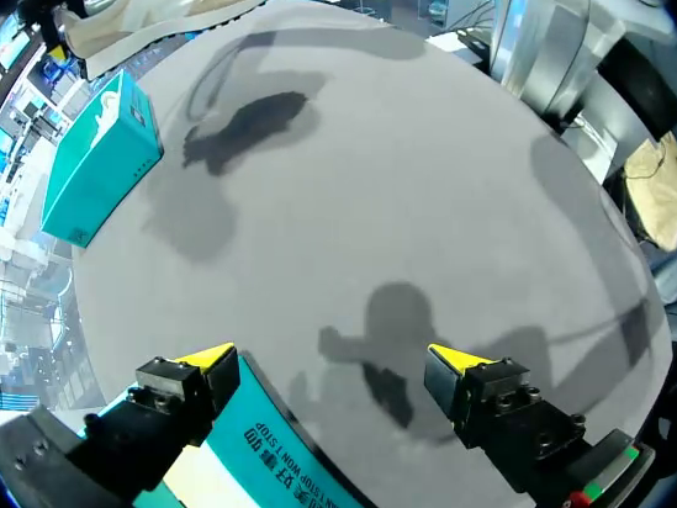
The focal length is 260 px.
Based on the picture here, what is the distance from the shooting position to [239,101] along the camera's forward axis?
41.2cm

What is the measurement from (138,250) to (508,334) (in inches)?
22.17

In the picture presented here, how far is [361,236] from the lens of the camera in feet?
1.006

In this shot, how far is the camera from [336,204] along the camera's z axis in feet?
1.059

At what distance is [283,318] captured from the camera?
0.292 metres

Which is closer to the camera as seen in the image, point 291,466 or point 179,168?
point 291,466

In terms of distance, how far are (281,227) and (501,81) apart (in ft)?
2.608

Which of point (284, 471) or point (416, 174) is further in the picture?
point (416, 174)

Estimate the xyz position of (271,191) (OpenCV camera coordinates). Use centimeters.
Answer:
(-9.1, -8.5, 34.1)

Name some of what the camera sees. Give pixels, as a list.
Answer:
- hanging shoe (169,3)

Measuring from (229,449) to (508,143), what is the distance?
50.3cm

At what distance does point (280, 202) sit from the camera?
33.4 centimetres

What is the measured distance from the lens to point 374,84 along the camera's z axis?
37.8cm

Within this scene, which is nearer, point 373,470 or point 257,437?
point 257,437

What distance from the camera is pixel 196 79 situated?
0.478m

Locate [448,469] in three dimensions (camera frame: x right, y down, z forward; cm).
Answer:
(13.0, 25.9, 21.3)

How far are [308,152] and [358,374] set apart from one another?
0.297 m

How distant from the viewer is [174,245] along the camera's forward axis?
0.343 m
